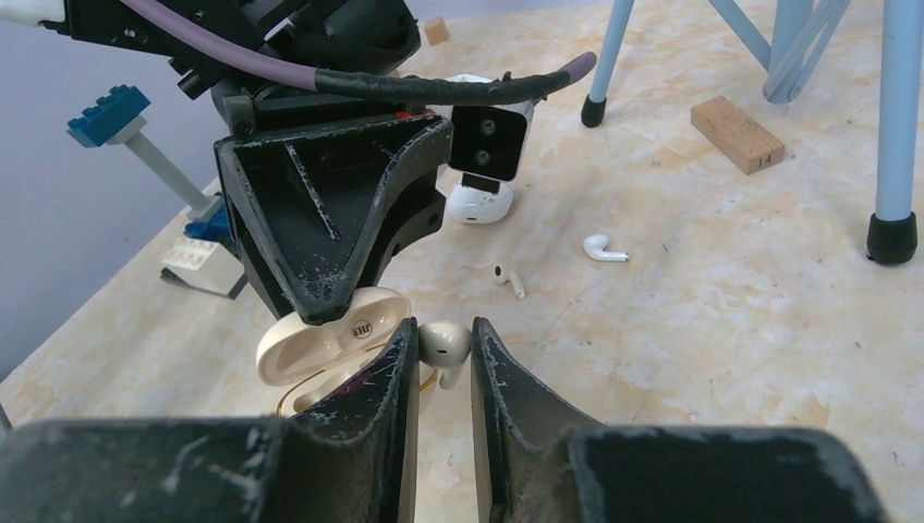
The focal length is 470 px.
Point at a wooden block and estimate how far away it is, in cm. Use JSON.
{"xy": [745, 142], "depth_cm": 32.4}
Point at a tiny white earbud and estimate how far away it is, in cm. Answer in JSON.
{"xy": [505, 275], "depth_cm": 33.3}
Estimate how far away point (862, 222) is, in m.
0.272
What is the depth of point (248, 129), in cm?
18.1
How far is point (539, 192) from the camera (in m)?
0.388
